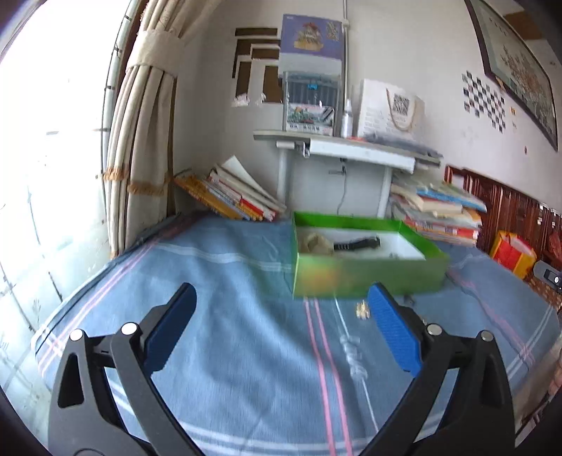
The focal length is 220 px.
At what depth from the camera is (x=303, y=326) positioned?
25.5 centimetres

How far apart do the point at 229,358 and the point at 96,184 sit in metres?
0.399

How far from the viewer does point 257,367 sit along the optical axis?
19.0cm

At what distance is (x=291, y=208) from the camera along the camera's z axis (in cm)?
74.9

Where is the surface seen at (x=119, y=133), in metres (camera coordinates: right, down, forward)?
(-0.301, -0.166, 0.295)

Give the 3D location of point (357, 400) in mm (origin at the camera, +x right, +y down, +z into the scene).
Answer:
(75, 175, 148)

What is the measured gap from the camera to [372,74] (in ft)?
1.911

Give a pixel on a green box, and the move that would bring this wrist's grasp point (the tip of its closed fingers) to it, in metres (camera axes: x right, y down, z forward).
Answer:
[365, 277], offset (0.125, 0.046, 0.164)

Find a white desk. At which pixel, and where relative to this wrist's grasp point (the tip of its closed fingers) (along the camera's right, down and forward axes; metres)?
[347,149], offset (0.135, -0.183, 0.275)

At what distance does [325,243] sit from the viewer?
43.7cm

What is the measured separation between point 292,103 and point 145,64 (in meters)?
0.369

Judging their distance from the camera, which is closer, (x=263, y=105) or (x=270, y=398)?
(x=270, y=398)

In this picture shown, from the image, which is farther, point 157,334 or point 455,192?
point 455,192

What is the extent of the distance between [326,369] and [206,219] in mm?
492

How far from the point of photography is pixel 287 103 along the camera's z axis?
1.630 ft

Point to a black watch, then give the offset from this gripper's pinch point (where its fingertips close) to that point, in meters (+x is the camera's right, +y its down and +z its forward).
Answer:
(356, 244), offset (0.167, 0.013, 0.324)

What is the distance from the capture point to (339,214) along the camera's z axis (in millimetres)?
758

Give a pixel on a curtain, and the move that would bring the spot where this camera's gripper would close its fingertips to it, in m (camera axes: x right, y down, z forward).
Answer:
(144,140), offset (-0.269, -0.197, 0.212)

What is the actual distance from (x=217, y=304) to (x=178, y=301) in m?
0.212

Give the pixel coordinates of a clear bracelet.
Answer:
(352, 355)

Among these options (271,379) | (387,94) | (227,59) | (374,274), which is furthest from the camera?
(227,59)

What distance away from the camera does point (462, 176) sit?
0.684 m
